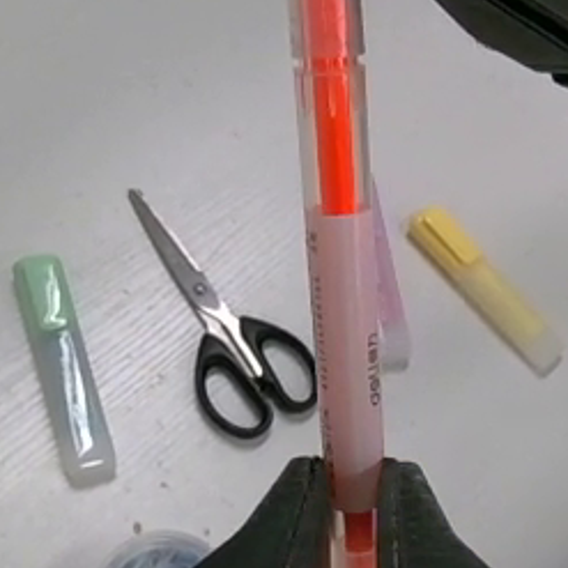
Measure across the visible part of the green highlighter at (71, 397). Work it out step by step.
Physical span ≈ 12.1 cm
Edges: (33, 255), (95, 484)
Span in pixels = √((95 − 33)² + (484 − 255)²) = 237 px
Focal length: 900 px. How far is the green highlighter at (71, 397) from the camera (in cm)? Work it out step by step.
Depth = focal length × physical span / span in pixels = 900 × 12.1 / 237 = 45.9 cm
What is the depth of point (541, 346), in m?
0.527
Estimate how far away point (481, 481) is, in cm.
48.7
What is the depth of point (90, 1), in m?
0.535
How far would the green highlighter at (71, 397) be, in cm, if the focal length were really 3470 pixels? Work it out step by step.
Depth = focal length × physical span / span in pixels = 3470 × 12.1 / 237 = 177.2 cm
